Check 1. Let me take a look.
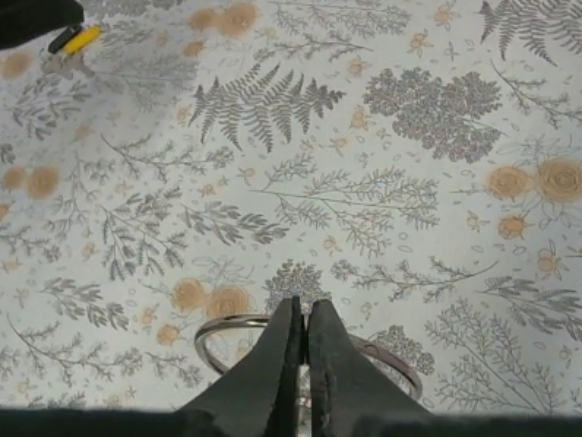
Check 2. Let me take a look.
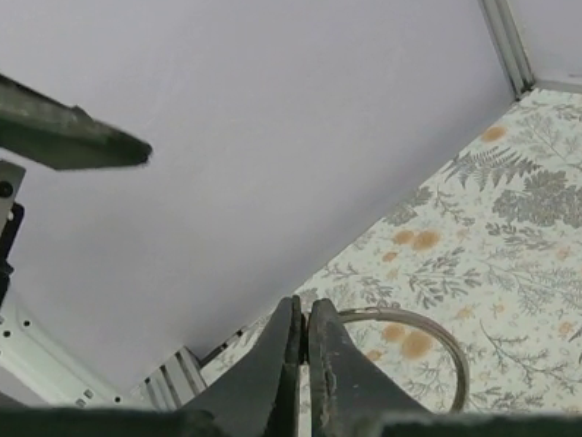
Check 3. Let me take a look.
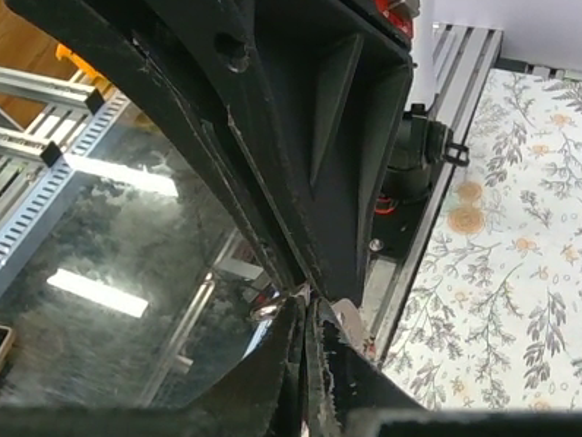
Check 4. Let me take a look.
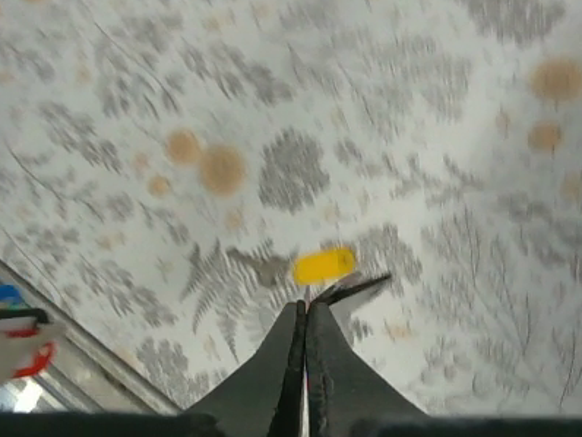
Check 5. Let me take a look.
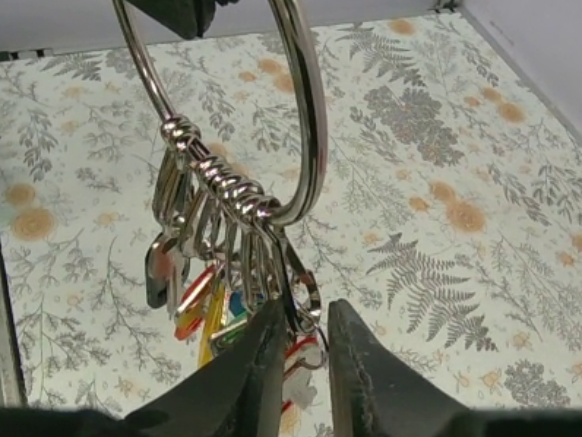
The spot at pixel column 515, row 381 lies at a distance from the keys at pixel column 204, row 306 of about 42.3 centimetres.
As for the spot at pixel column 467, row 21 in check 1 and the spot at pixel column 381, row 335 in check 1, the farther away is the spot at pixel column 467, row 21 in check 1.
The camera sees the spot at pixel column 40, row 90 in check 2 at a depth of 71.5 centimetres.
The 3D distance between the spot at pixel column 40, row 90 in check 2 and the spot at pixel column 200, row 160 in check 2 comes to 22.1 centimetres.
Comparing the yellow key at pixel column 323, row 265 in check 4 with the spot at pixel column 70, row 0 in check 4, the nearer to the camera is the yellow key at pixel column 323, row 265 in check 4.
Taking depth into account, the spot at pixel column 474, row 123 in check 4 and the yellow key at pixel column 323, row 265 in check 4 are 14.6 centimetres apart.
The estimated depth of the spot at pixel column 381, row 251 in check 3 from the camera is 62.2 centimetres.
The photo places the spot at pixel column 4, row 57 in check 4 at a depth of 53.8 centimetres.
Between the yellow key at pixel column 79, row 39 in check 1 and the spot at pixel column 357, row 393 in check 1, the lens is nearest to the spot at pixel column 357, row 393 in check 1.
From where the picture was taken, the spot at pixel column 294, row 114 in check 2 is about 85.6 centimetres away.
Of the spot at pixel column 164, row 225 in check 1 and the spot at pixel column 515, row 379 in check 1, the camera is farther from the spot at pixel column 164, row 225 in check 1.
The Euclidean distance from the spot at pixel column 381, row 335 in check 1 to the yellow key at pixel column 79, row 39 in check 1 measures 49.3 centimetres.
